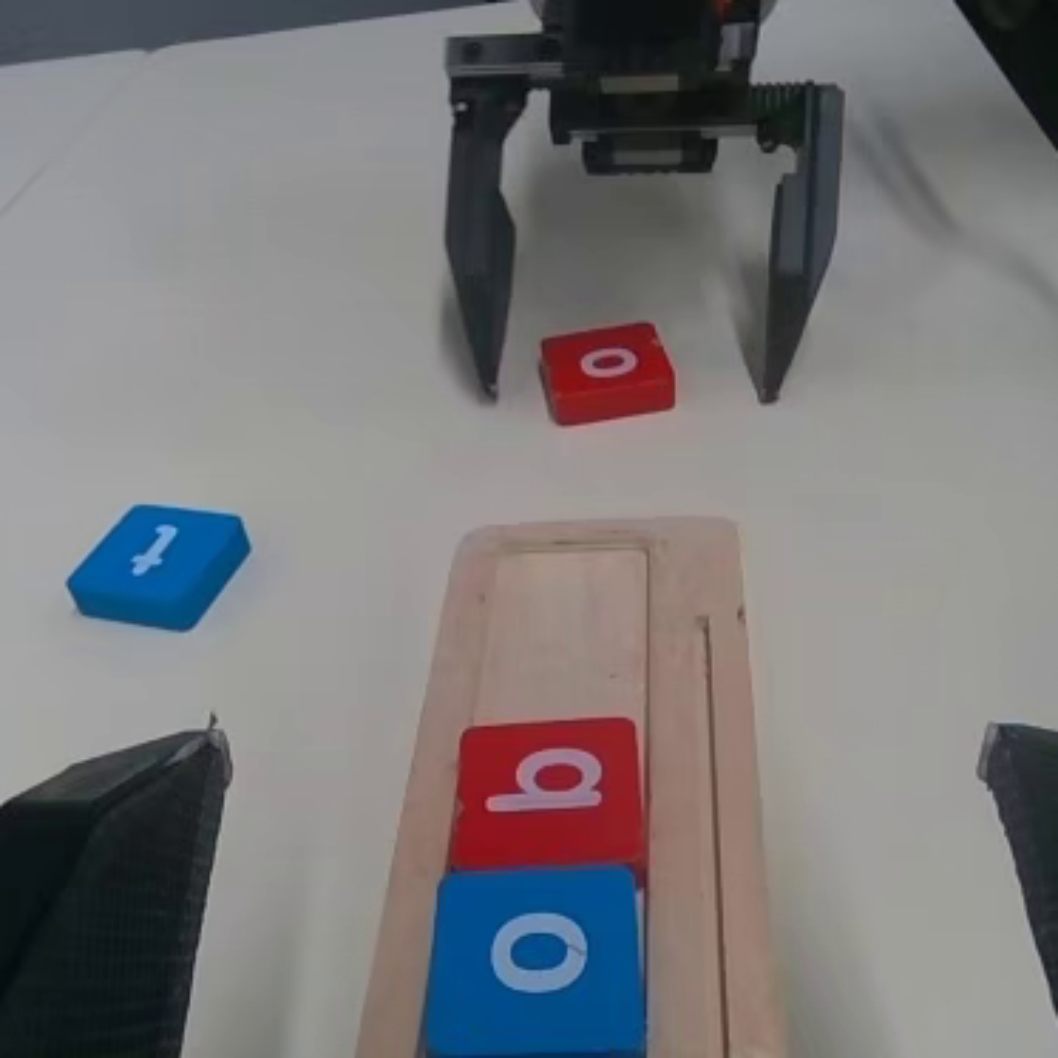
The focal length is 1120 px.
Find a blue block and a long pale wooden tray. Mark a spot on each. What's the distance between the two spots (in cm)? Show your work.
Blue block: pixel (534, 994), depth ≈ 13.4 cm
Long pale wooden tray: pixel (571, 619), depth ≈ 18.6 cm
Gap across the image ≈ 4.8 cm
Depth gap = 18.6 − 13.4 = 5.2 cm
Total distance = √(gap across the image² + depth gap²) = √(4.8² + 5.2²) = 7.1 cm
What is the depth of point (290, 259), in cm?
36.5
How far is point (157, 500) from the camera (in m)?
0.271
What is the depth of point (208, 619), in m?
0.235
